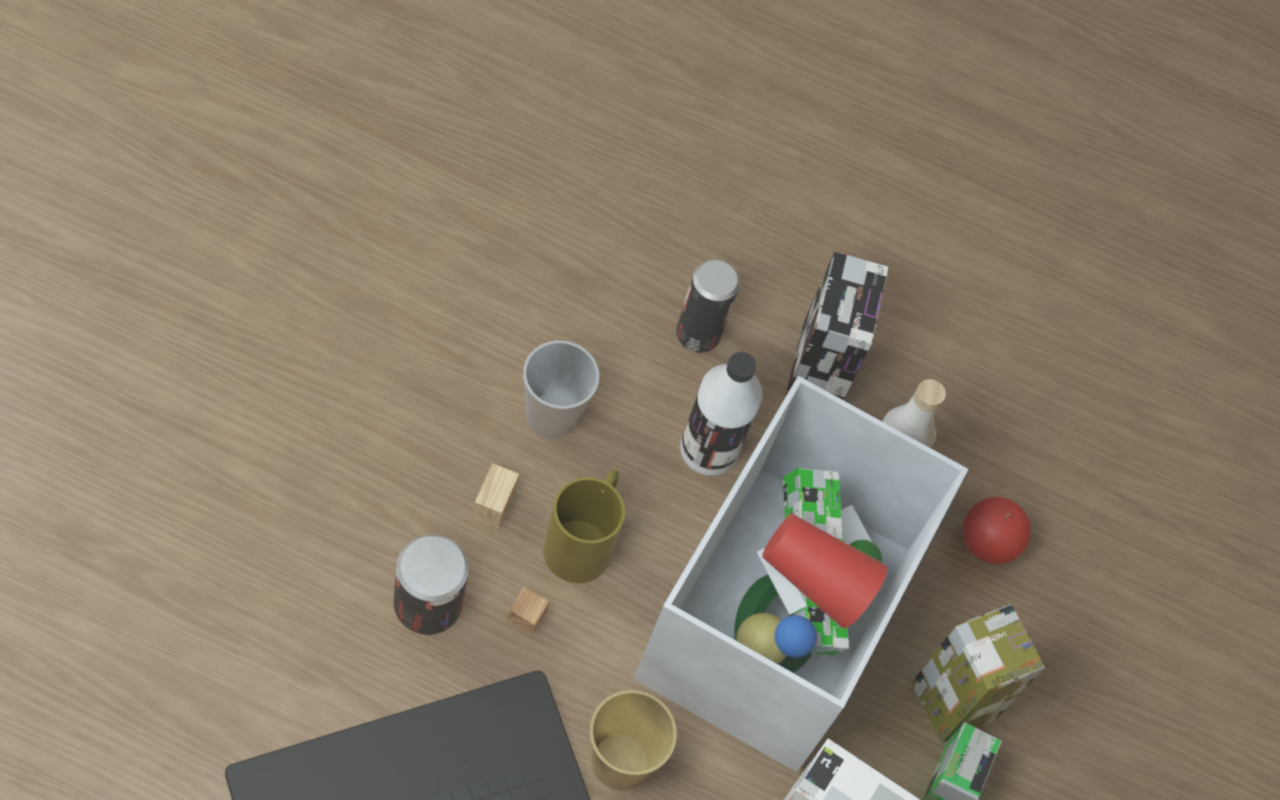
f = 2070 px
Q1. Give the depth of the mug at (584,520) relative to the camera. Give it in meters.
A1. 2.28 metres.

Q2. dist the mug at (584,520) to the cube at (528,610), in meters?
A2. 0.14 metres.

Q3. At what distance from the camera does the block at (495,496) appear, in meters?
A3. 2.24 metres.

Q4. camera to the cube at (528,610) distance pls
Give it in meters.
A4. 2.20 metres.

